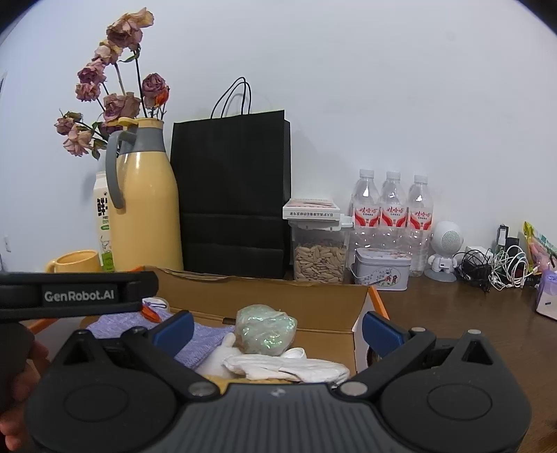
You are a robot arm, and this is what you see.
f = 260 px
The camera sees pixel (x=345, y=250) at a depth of 461 millimetres.
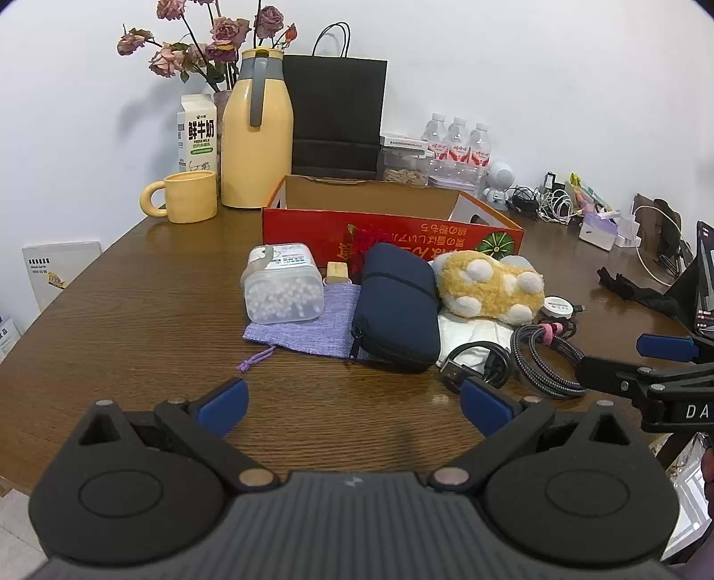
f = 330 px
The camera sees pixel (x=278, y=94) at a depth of 510 millimetres.
